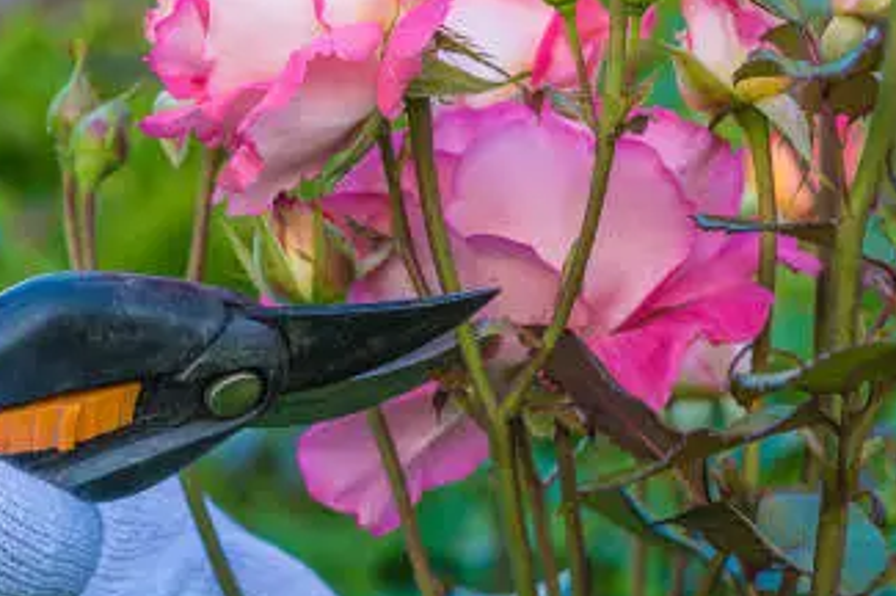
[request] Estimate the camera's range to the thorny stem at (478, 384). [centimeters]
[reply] 63.0 cm
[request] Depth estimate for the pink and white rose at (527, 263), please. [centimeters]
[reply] 63.6 cm
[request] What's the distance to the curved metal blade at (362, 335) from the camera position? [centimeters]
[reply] 63.6 cm
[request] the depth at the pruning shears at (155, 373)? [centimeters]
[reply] 64.2 cm
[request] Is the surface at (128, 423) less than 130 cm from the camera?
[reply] yep
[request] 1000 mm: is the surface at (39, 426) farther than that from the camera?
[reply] nope
